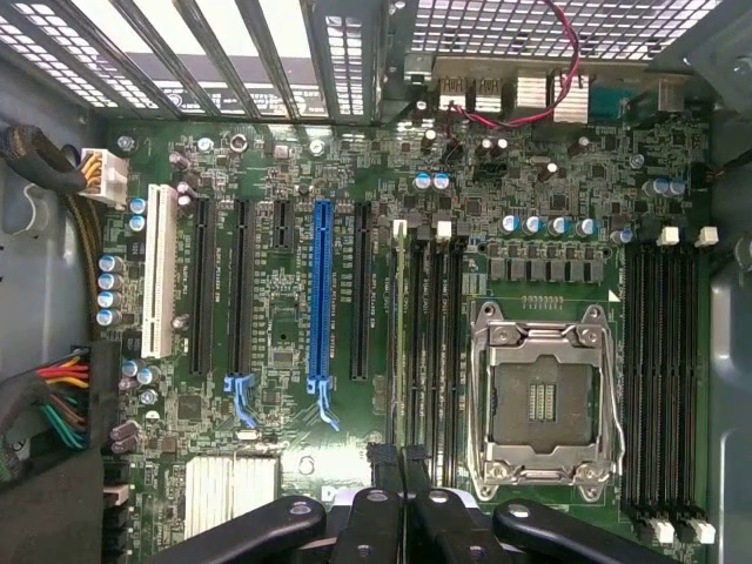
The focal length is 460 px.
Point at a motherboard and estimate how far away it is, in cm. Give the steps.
Position in the image: (478, 294)
Opposite edges: (107, 336), (707, 336)
Span in the image = 707 - 107 = 600 px
Actual span ≈ 32.2 cm
Depth = focal length · actual span / span in the image = 460 · 32.2 / 600 = 24.7 cm
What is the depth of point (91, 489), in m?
0.21
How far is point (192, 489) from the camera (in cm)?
23.2
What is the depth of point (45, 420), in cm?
20.3
